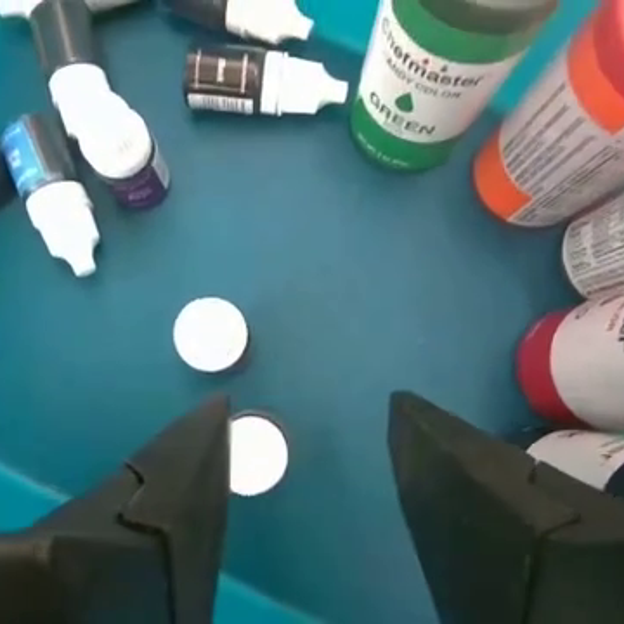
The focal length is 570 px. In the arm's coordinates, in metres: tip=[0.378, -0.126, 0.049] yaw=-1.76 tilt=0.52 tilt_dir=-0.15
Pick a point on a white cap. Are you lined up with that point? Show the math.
White cap: at (210, 326)
Going straight down, the gripper lands at: (296, 411)
Gap right in the image: about -0.021 m
Gap up in the image: about 0.018 m
Image right, in the arm's axes = (cos(yaw), sin(yaw)) = (cos(-1.76), sin(-1.76)) = (-0.188, -0.982)
Image up, in the arm's axes = (-sin(yaw), cos(yaw)) = (0.982, -0.188)
Move = gap right * image right + gap up * image up = -0.021 * (-0.188, -0.982) + 0.018 * (0.982, -0.188) = (0.022, 0.017) m
Goal = tip + move = (0.378, -0.126) + (0.022, 0.017) = (0.400, -0.109) m
Length of the move = sqrt(0.022^2 + 0.017^2) = 0.028 m
Lined up (within 0.02 m)? 0.028 >= 0.02, so no
